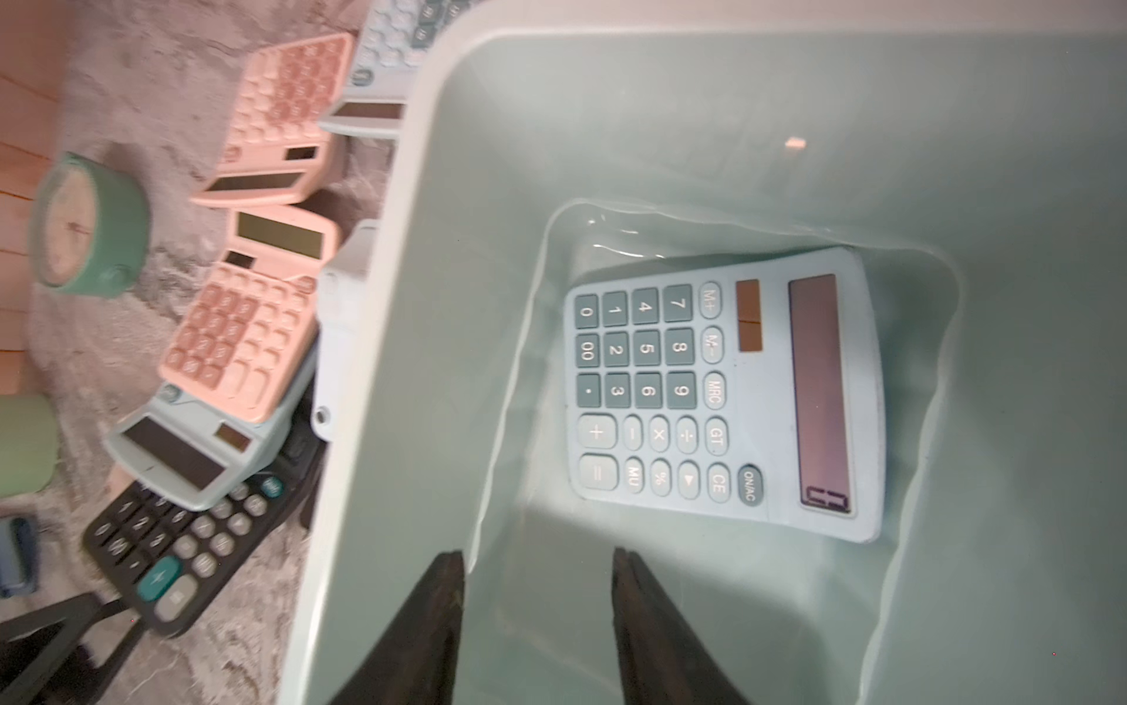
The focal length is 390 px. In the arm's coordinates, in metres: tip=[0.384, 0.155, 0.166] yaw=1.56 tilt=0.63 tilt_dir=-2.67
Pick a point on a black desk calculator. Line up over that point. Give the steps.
Black desk calculator: pixel (170, 554)
Going straight down, the gripper lands at: (617, 469)
Error right in the picture ≈ -0.295 m
Error up in the picture ≈ -0.066 m
Picture right, in the arm's axes = (cos(yaw), sin(yaw)) = (cos(1.56), sin(1.56)) = (0.011, 1.000)
Picture up, in the arm's axes = (-sin(yaw), cos(yaw)) = (-1.000, 0.011)
Move = error right * picture right + error up * picture up = -0.295 * (0.011, 1.000) + (-0.066) * (-1.000, 0.011) = (0.063, -0.296) m
Target = tip + move = (0.384, 0.155) + (0.063, -0.296) = (0.447, -0.141) m
Length of the move = sqrt(0.063^2 + (-0.296)^2) = 0.303 m
Lined up already (within 0.02 m)? 0.303 >= 0.02, so no
